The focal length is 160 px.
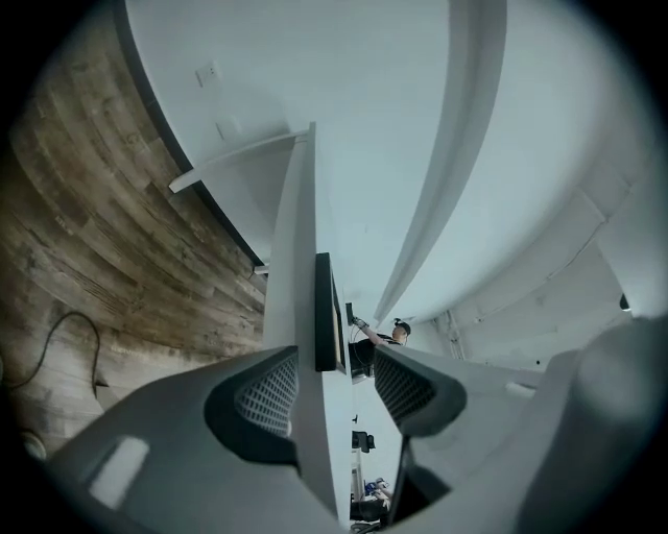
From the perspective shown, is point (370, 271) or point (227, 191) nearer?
point (227, 191)

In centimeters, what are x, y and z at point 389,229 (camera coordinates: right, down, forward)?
(38.9, -27.3, 106.6)

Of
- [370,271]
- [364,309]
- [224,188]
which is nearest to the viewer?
[224,188]

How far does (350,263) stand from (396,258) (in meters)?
0.425

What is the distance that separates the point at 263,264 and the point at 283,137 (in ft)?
3.453

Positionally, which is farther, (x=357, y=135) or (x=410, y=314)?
(x=410, y=314)

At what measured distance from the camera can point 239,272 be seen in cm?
104.9

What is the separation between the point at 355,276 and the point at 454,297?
190.2cm

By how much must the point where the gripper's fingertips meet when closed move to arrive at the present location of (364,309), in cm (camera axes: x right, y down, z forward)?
(48.5, 63.1, 242.4)

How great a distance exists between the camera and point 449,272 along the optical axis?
4.604 feet

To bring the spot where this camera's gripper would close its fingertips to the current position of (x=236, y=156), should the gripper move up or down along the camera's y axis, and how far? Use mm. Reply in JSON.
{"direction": "up", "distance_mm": 467}

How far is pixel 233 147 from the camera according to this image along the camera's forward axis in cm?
52.4

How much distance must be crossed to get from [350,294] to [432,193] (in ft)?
4.742

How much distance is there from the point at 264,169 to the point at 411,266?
1407 millimetres

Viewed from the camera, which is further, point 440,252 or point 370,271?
point 370,271

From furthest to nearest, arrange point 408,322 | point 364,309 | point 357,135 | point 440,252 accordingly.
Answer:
point 408,322 → point 364,309 → point 440,252 → point 357,135

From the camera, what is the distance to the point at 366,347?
1685 mm

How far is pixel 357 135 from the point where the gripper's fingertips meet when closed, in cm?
77.6

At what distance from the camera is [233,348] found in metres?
0.858

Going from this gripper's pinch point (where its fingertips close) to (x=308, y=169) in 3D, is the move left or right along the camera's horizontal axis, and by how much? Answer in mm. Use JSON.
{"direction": "left", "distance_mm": 58}

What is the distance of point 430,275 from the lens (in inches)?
55.46

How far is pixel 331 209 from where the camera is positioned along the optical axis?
0.877 meters

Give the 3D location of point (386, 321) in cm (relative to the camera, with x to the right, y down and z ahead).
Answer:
(101.2, 105.5, 290.8)

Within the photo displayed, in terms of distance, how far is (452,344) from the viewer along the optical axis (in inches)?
101.35

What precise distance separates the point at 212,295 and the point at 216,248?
0.286 m

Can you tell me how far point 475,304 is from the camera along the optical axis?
2108 millimetres

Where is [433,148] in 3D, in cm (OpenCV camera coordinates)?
(49.1, -59.8, 59.2)
